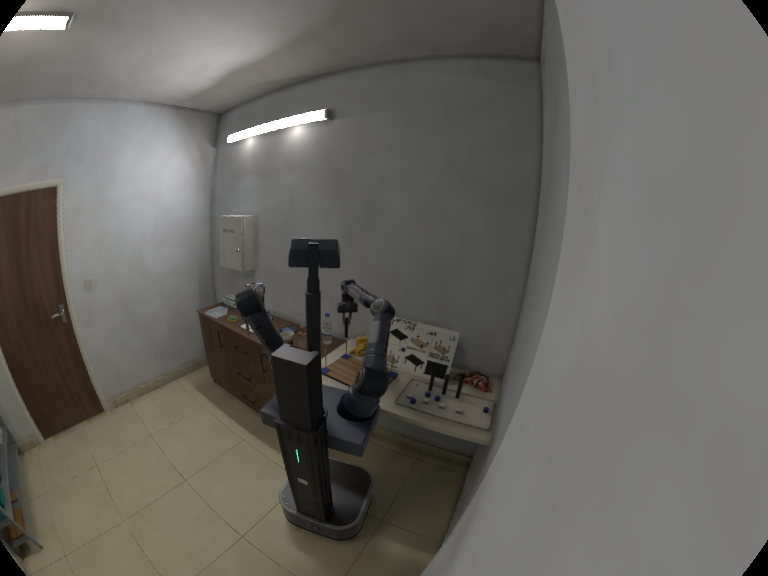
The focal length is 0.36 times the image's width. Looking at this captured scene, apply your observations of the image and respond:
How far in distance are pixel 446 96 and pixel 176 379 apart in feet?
11.09

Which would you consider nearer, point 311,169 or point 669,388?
point 669,388

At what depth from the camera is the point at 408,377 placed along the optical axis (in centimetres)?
149.3

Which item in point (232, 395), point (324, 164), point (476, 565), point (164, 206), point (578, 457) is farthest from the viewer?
point (232, 395)

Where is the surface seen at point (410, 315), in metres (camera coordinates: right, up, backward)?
(0.161, -0.167, -1.674)

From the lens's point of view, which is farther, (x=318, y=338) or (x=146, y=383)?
(x=146, y=383)

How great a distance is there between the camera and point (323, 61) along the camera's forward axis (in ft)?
4.38

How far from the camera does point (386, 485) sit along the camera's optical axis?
1.54 m

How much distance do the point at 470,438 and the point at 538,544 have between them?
3.568ft

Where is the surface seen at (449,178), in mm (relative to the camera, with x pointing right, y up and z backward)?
(354, 593, -1391)

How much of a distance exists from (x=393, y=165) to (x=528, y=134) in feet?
2.58

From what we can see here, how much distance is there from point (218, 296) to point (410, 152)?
2.41 m

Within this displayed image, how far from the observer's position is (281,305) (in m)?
2.16

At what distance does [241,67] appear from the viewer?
1.27 m

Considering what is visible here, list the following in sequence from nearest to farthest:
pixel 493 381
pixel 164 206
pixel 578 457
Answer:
pixel 578 457, pixel 493 381, pixel 164 206

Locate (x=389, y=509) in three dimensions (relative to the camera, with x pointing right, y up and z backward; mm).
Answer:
(35, -1390, -1350)

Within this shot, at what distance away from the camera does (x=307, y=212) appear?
1.84m

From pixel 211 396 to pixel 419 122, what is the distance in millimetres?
2799

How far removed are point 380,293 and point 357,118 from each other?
44.85 inches

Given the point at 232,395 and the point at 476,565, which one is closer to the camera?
the point at 476,565

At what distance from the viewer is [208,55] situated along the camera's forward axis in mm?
1018

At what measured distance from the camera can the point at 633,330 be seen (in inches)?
4.30

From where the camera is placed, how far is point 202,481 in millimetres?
1263
